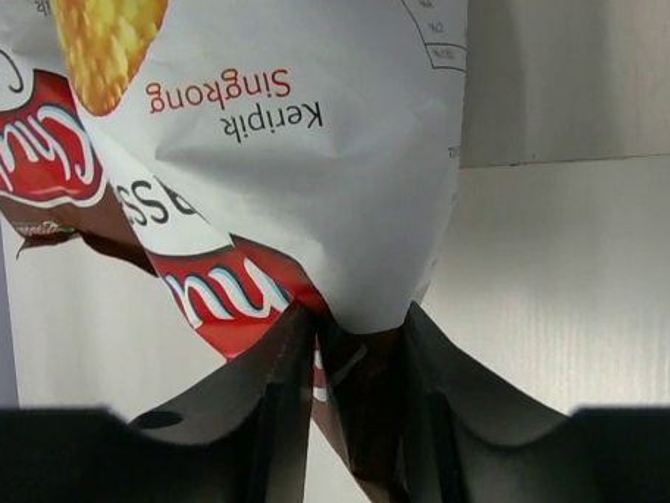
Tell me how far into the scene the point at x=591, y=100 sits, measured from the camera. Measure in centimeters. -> 15 centimeters
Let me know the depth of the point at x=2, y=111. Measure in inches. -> 10 inches
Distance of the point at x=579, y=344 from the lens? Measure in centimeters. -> 20 centimeters
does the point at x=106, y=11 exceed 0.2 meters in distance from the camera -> no
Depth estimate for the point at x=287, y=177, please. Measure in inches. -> 5 inches
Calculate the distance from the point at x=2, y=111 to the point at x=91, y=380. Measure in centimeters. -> 35 centimeters
